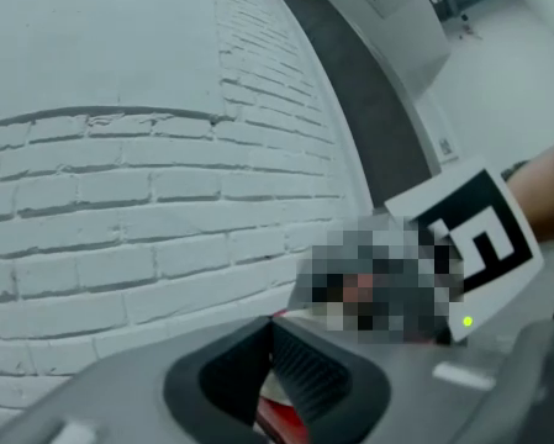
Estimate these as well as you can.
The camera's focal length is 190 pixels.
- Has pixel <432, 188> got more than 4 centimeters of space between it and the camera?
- yep
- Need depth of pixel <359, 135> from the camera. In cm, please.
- approximately 58.8 centimeters
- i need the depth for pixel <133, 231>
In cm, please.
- approximately 23.9 centimeters
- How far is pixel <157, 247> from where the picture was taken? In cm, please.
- approximately 25.6 centimeters
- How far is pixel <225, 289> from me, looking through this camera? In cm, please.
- approximately 30.6 centimeters
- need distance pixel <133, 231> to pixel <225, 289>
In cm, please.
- approximately 18.0 centimeters
